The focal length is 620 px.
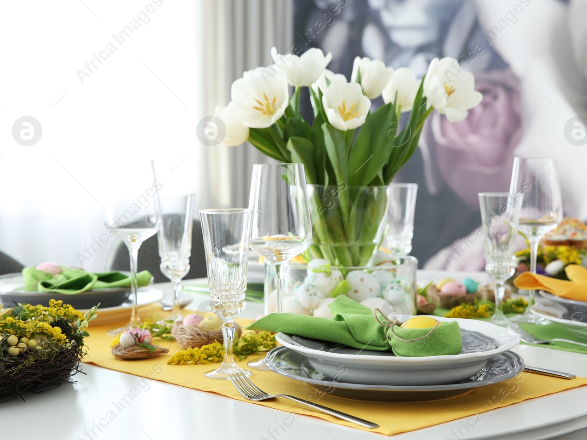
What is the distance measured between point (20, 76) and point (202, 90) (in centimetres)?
103

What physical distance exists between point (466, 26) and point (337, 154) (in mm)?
2485

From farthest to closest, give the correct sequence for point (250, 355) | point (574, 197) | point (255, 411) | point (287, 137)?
point (574, 197)
point (287, 137)
point (250, 355)
point (255, 411)

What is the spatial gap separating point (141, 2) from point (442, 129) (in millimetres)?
1773

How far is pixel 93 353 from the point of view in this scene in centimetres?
111

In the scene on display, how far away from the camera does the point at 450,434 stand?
0.71 meters

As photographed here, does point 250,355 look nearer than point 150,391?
No

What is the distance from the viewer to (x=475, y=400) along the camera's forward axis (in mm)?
822

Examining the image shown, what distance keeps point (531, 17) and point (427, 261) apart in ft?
4.74

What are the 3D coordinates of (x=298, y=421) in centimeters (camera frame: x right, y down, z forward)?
(1, 25, 76)

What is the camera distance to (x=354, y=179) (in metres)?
1.28

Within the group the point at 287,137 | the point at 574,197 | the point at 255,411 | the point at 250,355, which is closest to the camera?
the point at 255,411

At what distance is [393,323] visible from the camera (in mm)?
859

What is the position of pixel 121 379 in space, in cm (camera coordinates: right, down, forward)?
(-27, 25, 96)

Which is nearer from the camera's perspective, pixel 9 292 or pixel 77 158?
pixel 9 292

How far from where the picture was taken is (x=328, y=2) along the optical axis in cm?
397

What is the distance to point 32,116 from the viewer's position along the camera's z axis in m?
2.92

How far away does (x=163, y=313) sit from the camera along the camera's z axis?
4.74ft

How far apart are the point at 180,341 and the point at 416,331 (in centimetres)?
47

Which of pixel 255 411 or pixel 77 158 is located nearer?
pixel 255 411

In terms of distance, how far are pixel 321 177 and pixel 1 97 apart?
213 cm

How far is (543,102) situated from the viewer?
3114 millimetres

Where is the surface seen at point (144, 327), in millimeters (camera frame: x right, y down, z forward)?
(-293, 211, 1218)
